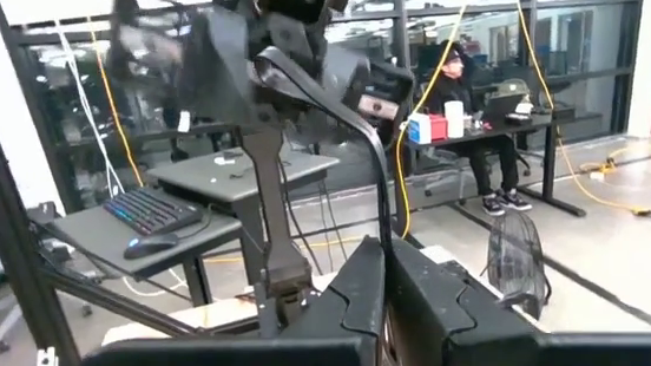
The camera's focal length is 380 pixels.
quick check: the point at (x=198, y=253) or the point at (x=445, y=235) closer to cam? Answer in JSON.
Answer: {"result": "point at (x=198, y=253)"}
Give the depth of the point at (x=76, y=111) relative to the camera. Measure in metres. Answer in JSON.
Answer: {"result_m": 3.47}
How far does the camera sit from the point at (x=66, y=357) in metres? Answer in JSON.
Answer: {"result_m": 0.62}
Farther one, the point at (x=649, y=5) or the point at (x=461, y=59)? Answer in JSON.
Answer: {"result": "point at (x=649, y=5)"}
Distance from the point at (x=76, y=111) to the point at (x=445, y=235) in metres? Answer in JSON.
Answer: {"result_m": 3.33}
